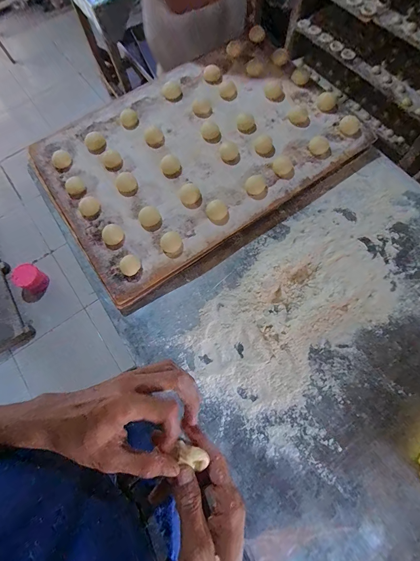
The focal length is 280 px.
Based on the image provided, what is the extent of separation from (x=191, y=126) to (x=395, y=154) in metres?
1.37

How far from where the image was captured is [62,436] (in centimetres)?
24.9

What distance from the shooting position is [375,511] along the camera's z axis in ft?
1.27

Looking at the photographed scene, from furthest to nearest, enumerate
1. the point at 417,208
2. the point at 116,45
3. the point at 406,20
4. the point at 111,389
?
the point at 116,45 → the point at 406,20 → the point at 417,208 → the point at 111,389

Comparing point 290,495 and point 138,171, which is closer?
point 290,495

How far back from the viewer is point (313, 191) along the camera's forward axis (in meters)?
0.57

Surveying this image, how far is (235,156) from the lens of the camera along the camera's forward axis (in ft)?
1.85

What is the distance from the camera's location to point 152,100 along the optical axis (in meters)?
0.63

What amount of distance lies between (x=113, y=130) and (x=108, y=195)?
0.543 feet

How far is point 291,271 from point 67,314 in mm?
1278

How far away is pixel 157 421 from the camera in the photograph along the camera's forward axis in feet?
0.80

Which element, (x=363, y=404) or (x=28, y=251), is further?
(x=28, y=251)

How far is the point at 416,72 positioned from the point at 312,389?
1586 millimetres

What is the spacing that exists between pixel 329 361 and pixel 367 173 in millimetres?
384

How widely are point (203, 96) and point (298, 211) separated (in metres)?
0.34

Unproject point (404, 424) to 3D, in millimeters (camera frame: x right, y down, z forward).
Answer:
(287, 213, 420)

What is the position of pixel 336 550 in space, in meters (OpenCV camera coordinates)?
(0.165, 0.353, 0.371)

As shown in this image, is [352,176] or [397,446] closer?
[397,446]

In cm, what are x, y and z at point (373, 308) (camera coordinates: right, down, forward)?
(27.7, 4.7, 48.1)

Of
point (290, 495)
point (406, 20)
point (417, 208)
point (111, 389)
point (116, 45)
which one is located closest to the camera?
point (111, 389)

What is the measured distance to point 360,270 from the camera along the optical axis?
1.652 ft

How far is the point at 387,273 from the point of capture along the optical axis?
50.3 cm

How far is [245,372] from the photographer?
456 millimetres
